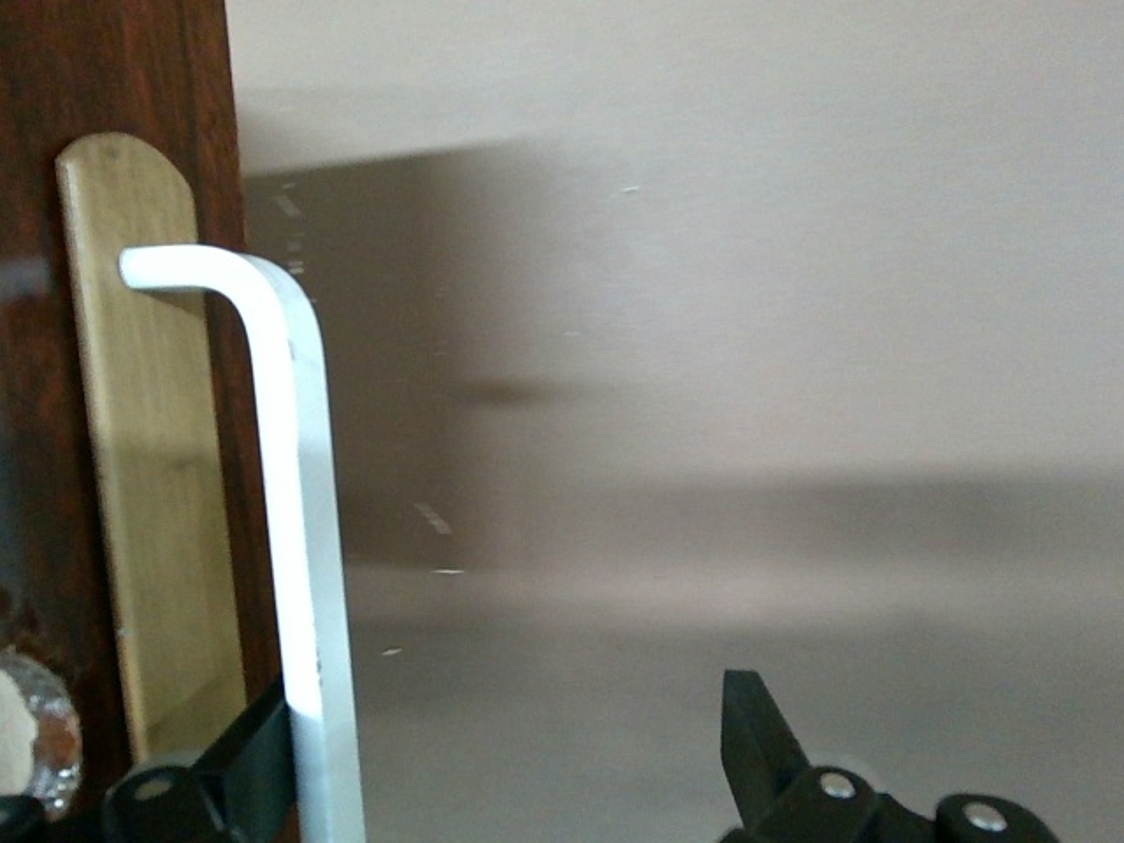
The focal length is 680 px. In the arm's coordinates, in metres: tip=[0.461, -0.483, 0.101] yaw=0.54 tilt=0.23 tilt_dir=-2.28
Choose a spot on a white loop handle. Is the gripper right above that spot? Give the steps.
White loop handle: pixel (308, 529)
Where the gripper would land: (600, 542)
Offset right in the picture ~ -0.025 m
Offset up in the picture ~ 0.051 m
Picture right, in the arm's axes = (cos(yaw), sin(yaw)) = (cos(0.54), sin(0.54)) = (0.858, 0.514)
Picture up, in the arm's axes = (-sin(yaw), cos(yaw)) = (-0.514, 0.858)
Move = offset right * picture right + offset up * picture up = -0.025 * (0.858, 0.514) + 0.051 * (-0.514, 0.858) = (-0.048, 0.031) m
Goal = tip + move = (0.461, -0.483) + (-0.048, 0.031) = (0.413, -0.452) m
Length of the move = sqrt((-0.048)**2 + 0.031**2) = 0.057 m
Lined up (within 0.02 m)? 0.057 >= 0.02, so no
